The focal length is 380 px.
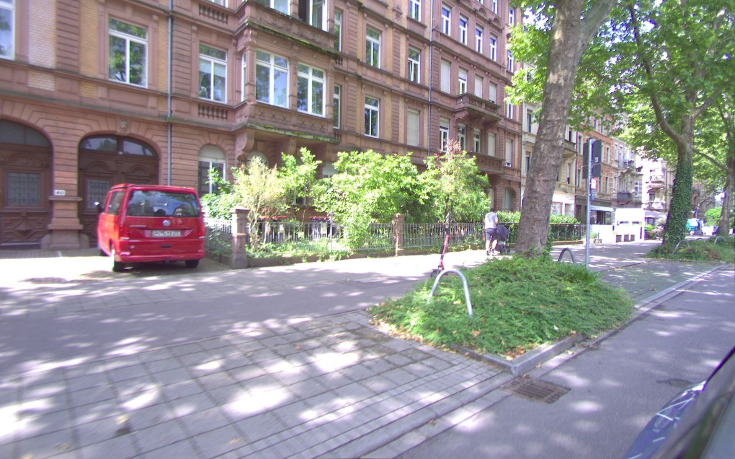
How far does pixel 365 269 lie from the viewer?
32.0ft

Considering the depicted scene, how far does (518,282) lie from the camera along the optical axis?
5.76 meters

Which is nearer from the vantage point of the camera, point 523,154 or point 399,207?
point 399,207

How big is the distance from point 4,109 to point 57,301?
30.2 feet

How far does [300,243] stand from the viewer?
1288cm

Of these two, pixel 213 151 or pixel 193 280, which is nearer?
pixel 193 280

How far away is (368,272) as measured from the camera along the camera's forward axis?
9513 millimetres

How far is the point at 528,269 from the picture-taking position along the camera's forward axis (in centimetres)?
630

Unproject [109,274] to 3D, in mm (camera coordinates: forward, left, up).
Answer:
(8176, 5442, -1014)

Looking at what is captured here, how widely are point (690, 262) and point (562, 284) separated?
1278cm

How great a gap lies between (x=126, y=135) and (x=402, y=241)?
10.7 metres

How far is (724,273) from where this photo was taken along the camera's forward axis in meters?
12.1

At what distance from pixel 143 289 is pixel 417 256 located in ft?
27.8

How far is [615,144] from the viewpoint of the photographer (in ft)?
155

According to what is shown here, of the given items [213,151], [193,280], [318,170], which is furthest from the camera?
[318,170]

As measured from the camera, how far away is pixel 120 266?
8571 millimetres

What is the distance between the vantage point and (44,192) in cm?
1234

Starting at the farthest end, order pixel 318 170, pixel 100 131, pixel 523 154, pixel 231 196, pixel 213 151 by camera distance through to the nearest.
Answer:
pixel 523 154
pixel 318 170
pixel 213 151
pixel 100 131
pixel 231 196

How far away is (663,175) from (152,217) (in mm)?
78612

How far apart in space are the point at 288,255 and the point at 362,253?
278 centimetres

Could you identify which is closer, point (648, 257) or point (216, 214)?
point (216, 214)

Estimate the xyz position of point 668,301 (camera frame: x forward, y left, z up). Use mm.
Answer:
(7513, -6052, -1445)

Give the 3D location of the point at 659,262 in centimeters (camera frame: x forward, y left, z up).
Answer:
(1425, -1113, -136)
